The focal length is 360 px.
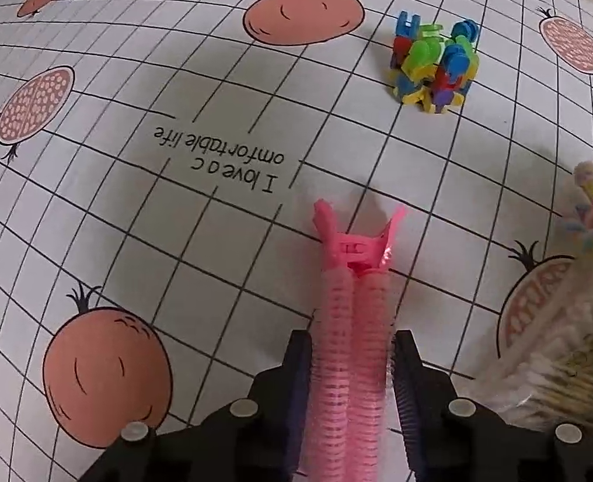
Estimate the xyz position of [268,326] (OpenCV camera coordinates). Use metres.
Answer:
(-0.011, 0.032, 0.132)

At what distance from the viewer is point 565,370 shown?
0.099 m

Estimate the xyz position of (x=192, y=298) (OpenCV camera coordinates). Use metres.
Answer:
(-0.041, 0.022, 0.136)

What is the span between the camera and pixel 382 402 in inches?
4.09

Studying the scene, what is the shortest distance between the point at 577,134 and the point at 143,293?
238 millimetres

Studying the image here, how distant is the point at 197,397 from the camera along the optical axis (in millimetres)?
125

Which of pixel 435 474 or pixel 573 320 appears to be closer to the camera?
pixel 435 474

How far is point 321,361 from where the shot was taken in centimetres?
10.9

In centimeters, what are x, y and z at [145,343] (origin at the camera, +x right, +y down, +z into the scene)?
(-6.2, 4.0, 13.2)

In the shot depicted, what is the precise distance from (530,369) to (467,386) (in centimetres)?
2.6

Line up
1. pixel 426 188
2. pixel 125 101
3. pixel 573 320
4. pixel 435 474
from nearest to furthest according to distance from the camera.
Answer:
pixel 435 474, pixel 573 320, pixel 426 188, pixel 125 101

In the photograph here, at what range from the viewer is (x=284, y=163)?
5.96 inches

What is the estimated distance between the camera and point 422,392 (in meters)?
0.081

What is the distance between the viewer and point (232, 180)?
0.150 metres

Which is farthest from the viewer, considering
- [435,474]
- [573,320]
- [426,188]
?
[426,188]

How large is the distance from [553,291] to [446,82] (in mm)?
104

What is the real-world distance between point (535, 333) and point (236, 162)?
0.146 m

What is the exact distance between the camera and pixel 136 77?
0.566 ft

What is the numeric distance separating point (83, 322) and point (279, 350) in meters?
0.088

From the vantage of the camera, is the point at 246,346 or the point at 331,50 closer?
the point at 246,346

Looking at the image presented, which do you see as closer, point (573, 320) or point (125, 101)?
point (573, 320)

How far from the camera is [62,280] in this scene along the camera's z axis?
141mm

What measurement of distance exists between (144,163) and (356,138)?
99 millimetres
